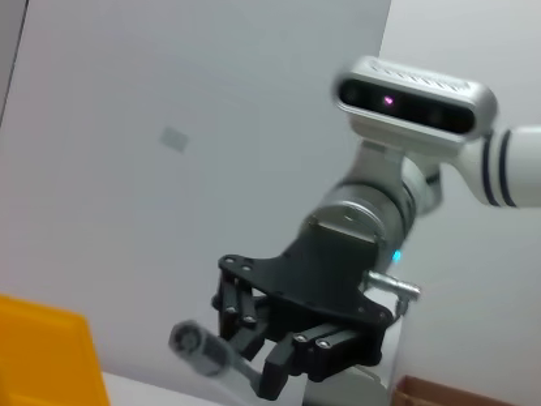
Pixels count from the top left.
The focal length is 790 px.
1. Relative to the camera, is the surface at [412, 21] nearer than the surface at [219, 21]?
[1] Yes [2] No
2
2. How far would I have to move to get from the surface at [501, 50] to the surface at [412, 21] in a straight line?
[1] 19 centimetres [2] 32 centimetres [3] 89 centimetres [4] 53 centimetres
2
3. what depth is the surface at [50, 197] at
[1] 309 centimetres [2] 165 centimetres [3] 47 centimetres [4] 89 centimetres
4
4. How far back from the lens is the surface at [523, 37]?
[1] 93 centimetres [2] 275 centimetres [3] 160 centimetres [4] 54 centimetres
2
